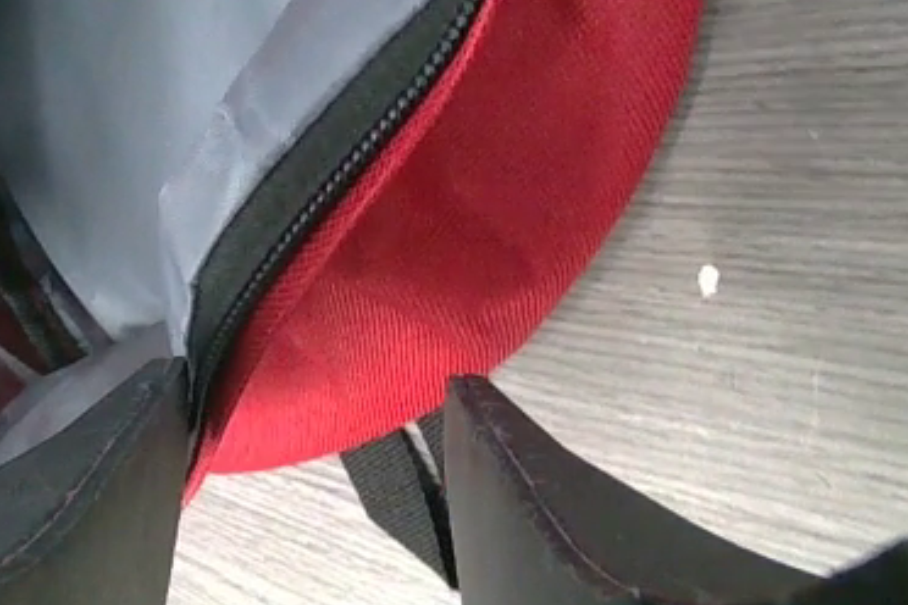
closer_to_gripper the black strap @ (401,484) vs the backpack @ (286,93)	the backpack
